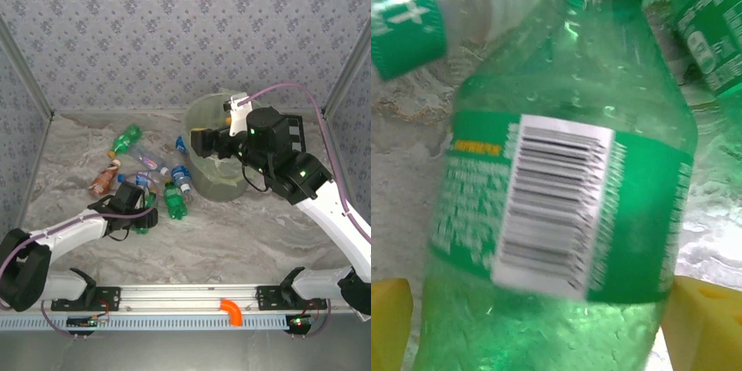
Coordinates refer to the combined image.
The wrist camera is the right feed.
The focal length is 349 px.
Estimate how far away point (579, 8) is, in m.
0.081
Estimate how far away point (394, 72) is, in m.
0.081
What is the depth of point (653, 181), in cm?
7.0
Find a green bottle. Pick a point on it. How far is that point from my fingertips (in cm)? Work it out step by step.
Where the fingertips would meet: at (533, 297), depth ≈ 9.3 cm
Green bottle: at (568, 175), depth ≈ 6.5 cm
Ahead = object depth - fingertip depth = 6.5 - 9.3 = -2.8 cm
Right of the fingertips ≈ 0.6 cm
Down from the fingertips ≈ -3.3 cm
Total distance = sqrt(ahead^2 + right^2 + down^2) = sqrt((-2.8)^2 + 0.6^2 + (-3.3)^2) = 4.4 cm
